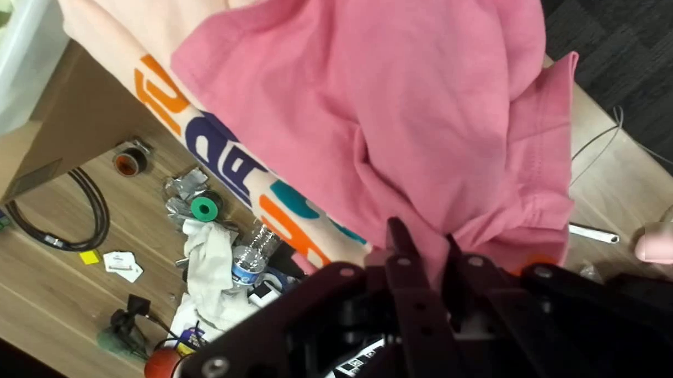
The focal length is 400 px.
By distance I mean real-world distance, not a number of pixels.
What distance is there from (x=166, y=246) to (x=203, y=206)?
0.518 feet

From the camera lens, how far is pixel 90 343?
0.985m

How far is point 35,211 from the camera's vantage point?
0.837 metres

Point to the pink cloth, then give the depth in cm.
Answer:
[419,110], 16.1 cm

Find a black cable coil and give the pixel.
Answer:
(87, 221)

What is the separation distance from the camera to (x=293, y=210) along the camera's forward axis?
0.182 metres

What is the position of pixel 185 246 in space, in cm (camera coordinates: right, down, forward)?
(-28.4, 10.8, 76.6)

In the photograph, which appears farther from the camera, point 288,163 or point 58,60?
point 58,60

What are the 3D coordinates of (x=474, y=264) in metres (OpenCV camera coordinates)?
(0.043, 0.024, 0.125)

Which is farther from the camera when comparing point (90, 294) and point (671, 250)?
point (90, 294)

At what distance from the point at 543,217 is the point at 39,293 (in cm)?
110.6

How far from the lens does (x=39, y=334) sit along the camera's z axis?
39.25 inches

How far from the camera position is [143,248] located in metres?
0.840

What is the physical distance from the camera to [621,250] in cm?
70.5

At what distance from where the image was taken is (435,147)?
0.526 feet

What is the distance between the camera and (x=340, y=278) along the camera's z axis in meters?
0.116

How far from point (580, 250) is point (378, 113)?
70.7 cm

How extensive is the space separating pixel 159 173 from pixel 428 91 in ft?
2.303

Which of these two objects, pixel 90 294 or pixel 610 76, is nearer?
pixel 90 294
